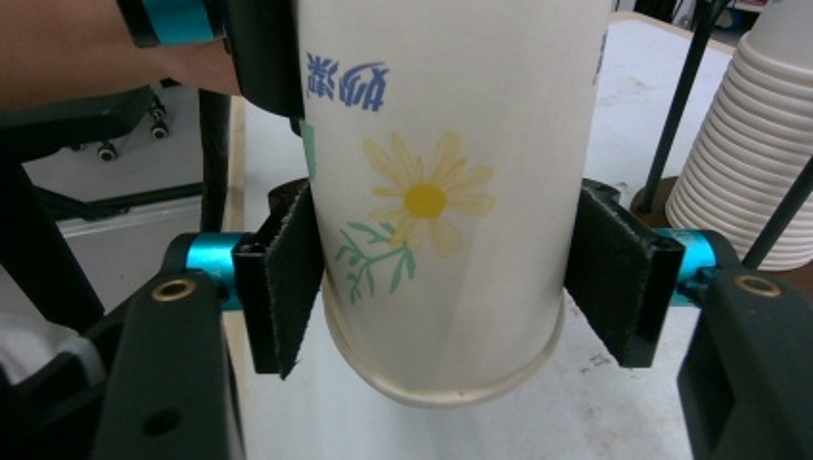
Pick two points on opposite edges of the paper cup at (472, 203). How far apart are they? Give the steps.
Physical size ≈ 5.6 cm
Endpoints: (315, 203), (576, 203)
Size in the image = 576 - 315 = 261 px
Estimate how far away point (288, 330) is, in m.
0.09
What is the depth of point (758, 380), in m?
0.06
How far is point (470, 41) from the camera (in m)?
0.06
